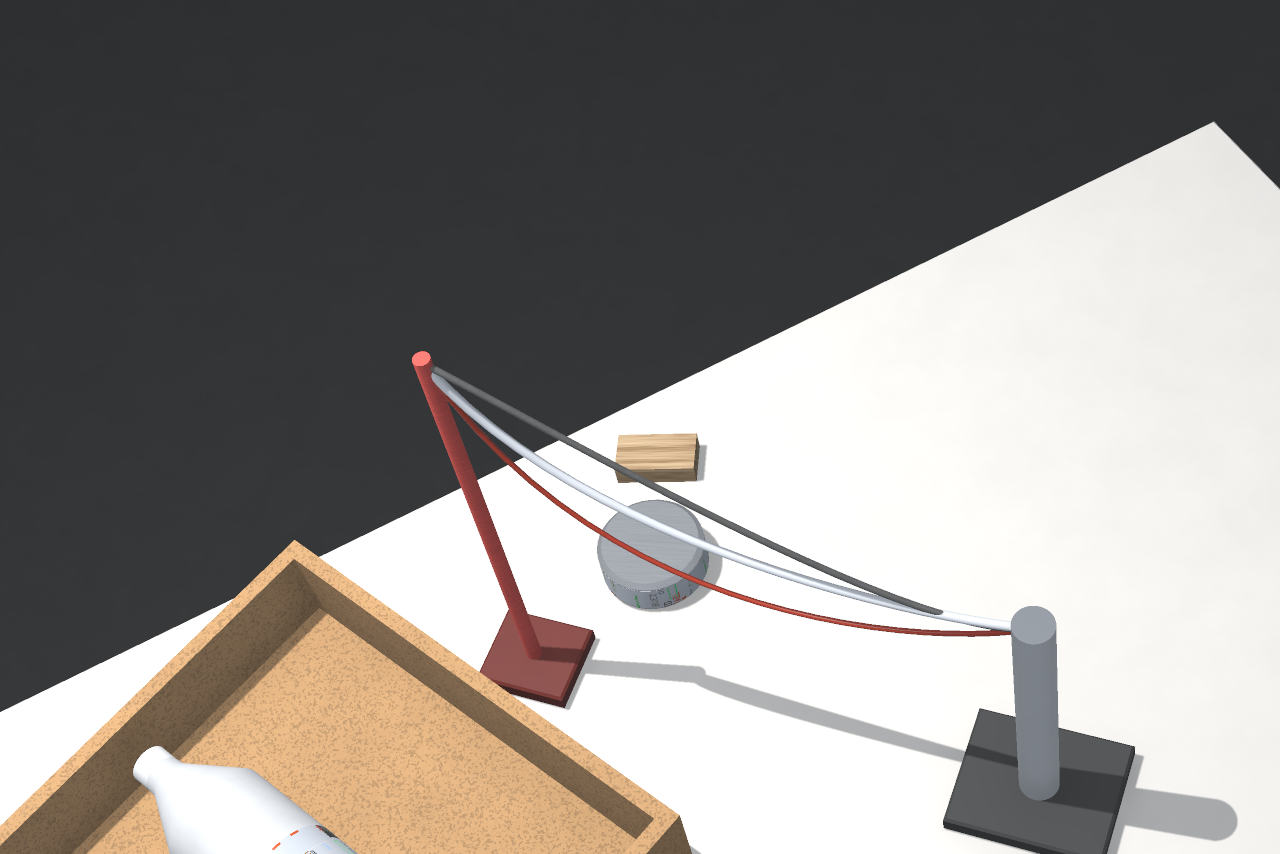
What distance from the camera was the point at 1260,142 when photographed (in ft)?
10.11

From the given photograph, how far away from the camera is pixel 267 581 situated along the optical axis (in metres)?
1.72

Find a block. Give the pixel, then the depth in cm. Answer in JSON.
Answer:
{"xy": [659, 457], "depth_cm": 179.8}

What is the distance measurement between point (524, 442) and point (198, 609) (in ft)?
1.58

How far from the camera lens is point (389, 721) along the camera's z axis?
170.8 cm

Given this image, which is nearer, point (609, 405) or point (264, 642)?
point (264, 642)

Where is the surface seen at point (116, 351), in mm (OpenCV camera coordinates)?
(-753, -109, 3191)

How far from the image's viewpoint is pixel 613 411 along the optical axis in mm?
2981

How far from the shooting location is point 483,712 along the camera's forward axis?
5.442 ft

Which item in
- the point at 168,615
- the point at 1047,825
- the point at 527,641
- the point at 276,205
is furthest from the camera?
the point at 276,205

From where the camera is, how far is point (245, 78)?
3.50m

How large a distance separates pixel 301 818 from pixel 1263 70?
2.09m

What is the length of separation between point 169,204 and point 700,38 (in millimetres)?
843

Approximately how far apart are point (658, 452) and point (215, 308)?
5.102 feet

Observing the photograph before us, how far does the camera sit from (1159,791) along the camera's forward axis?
157.5cm

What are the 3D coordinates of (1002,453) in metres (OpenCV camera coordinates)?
(0.289, 0.021, 1.769)

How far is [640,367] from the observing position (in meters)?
3.02

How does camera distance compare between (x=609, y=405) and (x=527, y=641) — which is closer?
(x=527, y=641)
